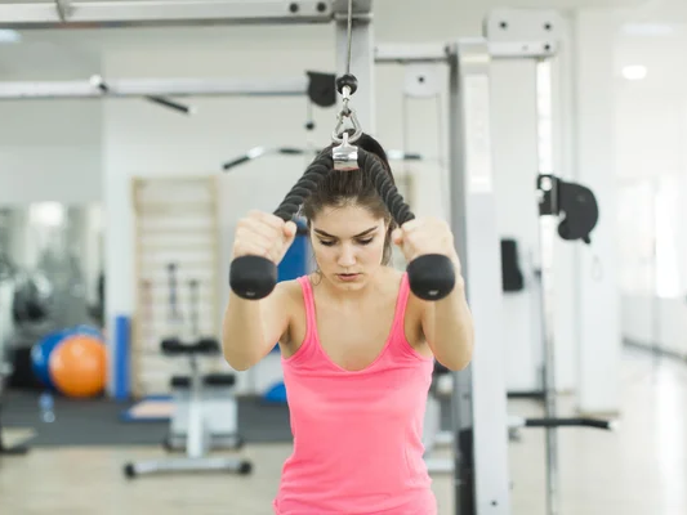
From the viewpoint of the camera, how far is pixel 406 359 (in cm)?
110

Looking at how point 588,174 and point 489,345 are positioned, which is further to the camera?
point 588,174

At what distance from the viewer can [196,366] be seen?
4.33m

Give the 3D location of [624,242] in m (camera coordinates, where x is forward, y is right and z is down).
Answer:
(10.03, 4.11, -0.22)

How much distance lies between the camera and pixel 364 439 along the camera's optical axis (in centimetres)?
106

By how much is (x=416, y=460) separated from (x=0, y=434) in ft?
14.7

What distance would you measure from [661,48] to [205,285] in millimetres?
4736

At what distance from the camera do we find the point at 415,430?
44.1 inches

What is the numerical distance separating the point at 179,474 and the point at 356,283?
3.30m

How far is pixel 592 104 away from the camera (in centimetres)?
531

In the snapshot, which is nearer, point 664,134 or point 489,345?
point 489,345

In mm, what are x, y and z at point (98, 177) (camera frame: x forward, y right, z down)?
(8262, -2933, -965)

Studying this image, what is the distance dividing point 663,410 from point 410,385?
202 inches

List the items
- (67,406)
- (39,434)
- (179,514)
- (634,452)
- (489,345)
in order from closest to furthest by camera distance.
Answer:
(489,345) → (179,514) → (634,452) → (39,434) → (67,406)

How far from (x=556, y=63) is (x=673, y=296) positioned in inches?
183

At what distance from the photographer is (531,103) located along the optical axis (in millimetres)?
5880

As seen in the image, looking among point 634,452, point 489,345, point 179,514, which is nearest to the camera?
point 489,345

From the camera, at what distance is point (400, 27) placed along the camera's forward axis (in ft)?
18.2

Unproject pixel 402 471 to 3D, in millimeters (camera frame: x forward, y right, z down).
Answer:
(1080, 93, 337)

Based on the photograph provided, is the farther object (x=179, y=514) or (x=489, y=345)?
(x=179, y=514)

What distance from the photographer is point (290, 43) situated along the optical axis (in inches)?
240

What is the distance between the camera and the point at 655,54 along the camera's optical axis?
6.54 m

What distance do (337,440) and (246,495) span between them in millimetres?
2751
